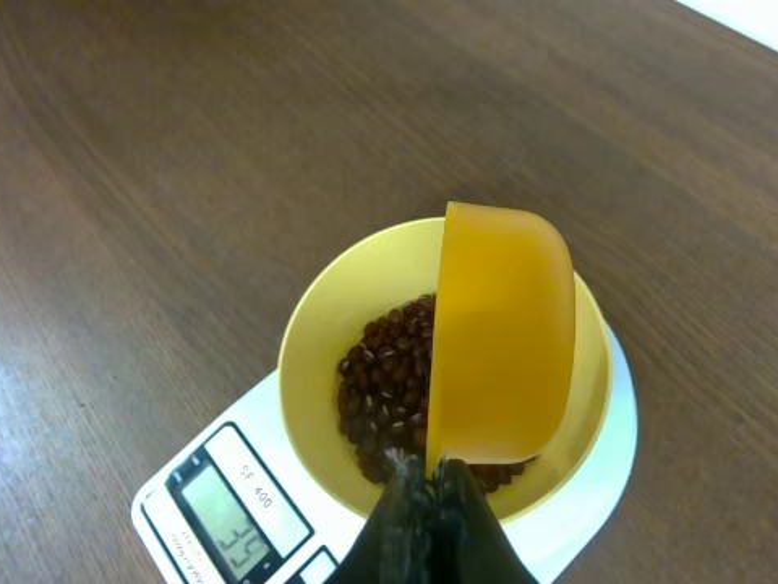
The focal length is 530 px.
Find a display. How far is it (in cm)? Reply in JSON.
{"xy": [237, 537], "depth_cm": 22.6}
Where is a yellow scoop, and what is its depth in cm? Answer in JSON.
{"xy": [503, 322], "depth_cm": 10.7}
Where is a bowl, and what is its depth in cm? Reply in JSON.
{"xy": [381, 273], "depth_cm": 22.6}
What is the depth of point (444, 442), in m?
0.104
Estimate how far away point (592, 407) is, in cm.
18.2
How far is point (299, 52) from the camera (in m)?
0.404
